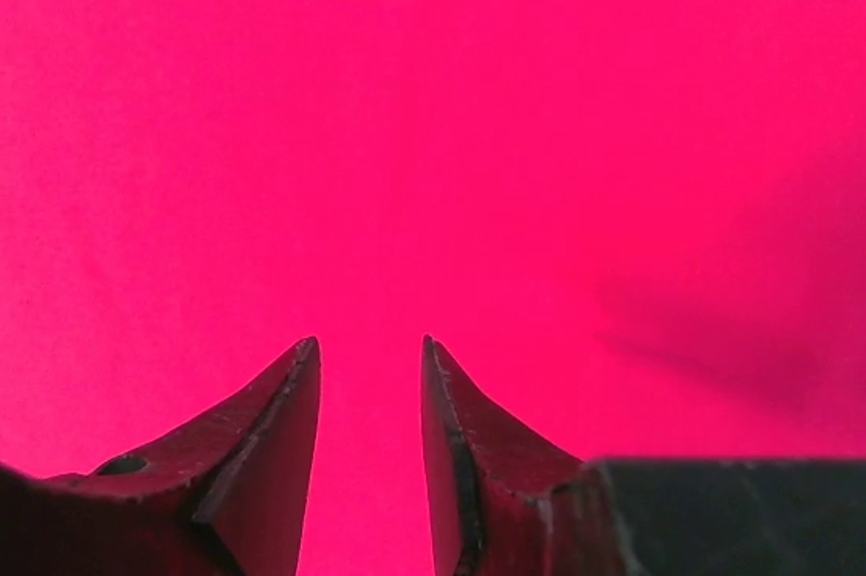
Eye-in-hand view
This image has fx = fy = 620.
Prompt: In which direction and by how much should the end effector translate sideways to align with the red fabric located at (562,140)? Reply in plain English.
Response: The arm's lateral step to align the jaws with the red fabric located at (562,140) is 0.058 m right.

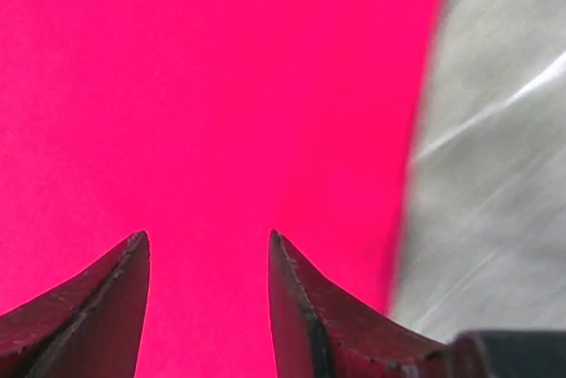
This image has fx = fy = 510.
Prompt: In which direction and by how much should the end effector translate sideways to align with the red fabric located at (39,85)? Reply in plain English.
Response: The arm's lateral step to align the jaws with the red fabric located at (39,85) is 0.084 m left.

